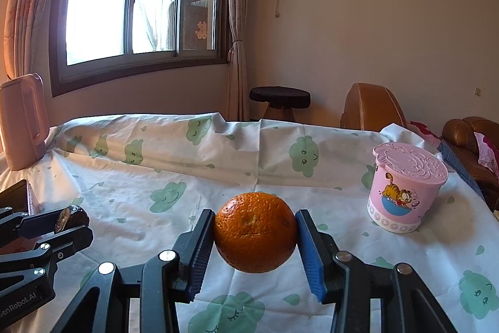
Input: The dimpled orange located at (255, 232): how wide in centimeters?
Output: I'd estimate 4.2 cm.
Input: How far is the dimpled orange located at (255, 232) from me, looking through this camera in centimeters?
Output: 9.7 cm from the camera.
